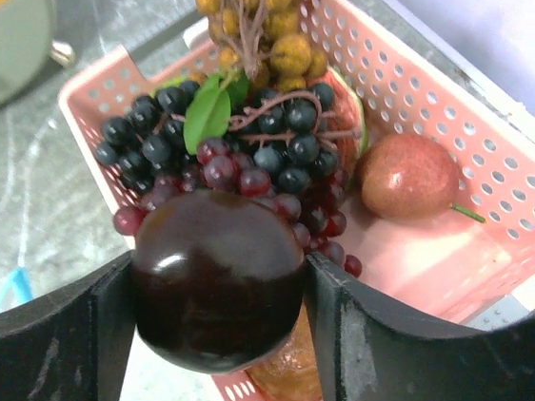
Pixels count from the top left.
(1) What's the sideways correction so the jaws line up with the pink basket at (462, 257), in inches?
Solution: 6.2 inches right.
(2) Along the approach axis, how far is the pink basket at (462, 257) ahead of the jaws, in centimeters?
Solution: Roughly 5.7 centimeters.
